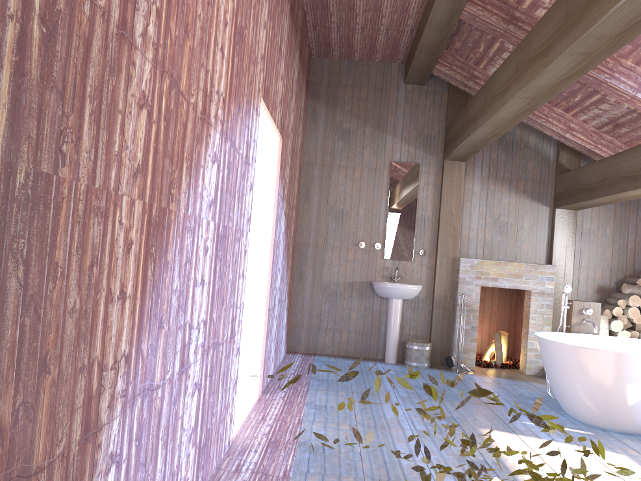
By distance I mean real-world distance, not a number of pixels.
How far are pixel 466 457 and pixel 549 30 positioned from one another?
2721 millimetres

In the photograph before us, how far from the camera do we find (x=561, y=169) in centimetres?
693

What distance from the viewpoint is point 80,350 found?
1.33m

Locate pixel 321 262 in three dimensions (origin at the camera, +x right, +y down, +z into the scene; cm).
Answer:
(1, 27, 705)

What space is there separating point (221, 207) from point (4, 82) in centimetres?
176

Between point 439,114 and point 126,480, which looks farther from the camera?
point 439,114

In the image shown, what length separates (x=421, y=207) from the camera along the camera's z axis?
704cm

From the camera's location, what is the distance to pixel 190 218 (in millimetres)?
2195

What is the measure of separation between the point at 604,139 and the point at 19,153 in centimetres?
649

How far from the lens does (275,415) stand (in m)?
4.19

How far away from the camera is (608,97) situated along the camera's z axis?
5.54m

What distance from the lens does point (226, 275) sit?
2.98m

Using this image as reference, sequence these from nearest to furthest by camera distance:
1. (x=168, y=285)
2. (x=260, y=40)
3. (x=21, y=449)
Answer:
(x=21, y=449) < (x=168, y=285) < (x=260, y=40)

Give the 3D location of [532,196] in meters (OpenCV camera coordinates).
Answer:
(2.58, -0.53, 7.02)

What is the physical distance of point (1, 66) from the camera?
95 centimetres

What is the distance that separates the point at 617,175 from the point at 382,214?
2.62m

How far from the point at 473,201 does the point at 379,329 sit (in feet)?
6.35

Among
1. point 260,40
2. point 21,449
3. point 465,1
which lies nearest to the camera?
point 21,449

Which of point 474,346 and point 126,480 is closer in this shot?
point 126,480

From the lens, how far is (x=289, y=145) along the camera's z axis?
5.44 meters

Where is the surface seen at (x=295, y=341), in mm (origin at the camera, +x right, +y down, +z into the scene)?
(-302, 1233, 7027)

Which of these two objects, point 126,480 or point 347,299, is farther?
point 347,299

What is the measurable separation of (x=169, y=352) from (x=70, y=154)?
103cm
